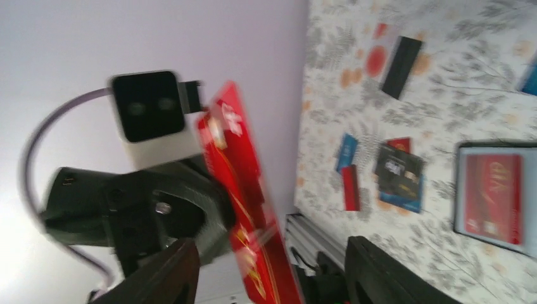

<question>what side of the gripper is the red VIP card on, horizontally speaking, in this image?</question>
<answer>right</answer>
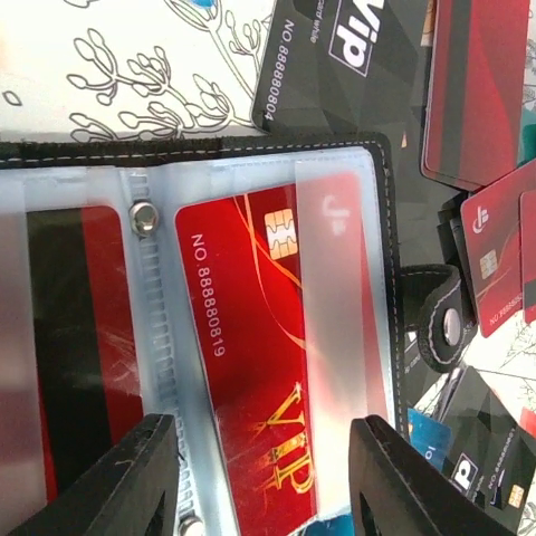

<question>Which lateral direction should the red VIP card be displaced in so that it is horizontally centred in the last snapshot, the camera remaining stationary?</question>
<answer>left</answer>
